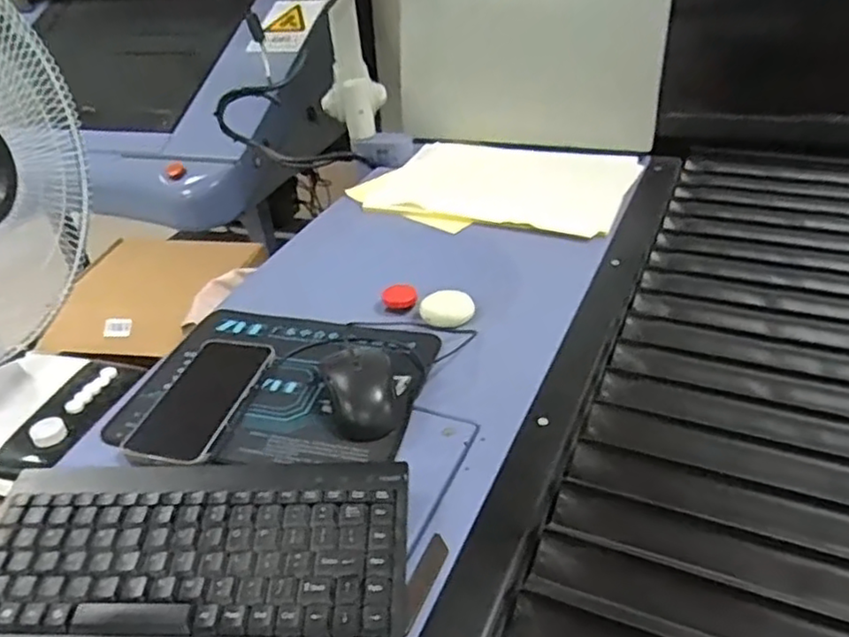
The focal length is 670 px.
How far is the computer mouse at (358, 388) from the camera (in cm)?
57.3
